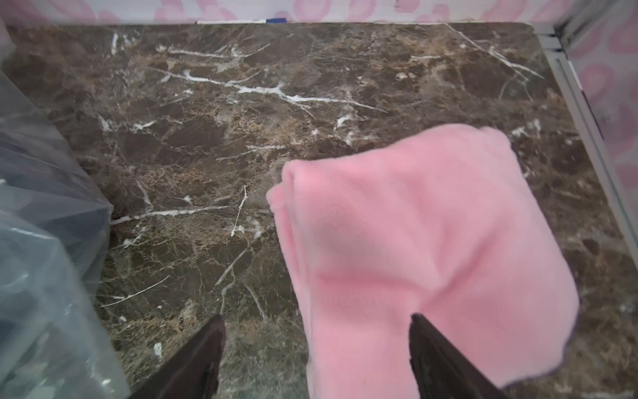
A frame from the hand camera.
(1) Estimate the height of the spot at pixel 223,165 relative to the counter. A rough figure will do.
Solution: 0.00 meters.
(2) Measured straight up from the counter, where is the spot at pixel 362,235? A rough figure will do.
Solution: 0.07 meters.
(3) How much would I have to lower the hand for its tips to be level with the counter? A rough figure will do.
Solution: 0.13 meters.
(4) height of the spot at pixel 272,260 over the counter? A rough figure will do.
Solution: 0.00 meters.
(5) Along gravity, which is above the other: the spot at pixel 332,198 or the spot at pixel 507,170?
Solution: The spot at pixel 332,198.
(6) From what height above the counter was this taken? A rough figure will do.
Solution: 0.24 meters.
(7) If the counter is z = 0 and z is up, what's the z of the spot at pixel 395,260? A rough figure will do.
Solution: 0.06 meters.
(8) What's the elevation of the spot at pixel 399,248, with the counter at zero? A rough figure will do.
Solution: 0.06 meters.
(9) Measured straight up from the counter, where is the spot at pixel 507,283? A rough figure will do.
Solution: 0.05 meters.
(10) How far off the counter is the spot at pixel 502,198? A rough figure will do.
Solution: 0.06 meters.
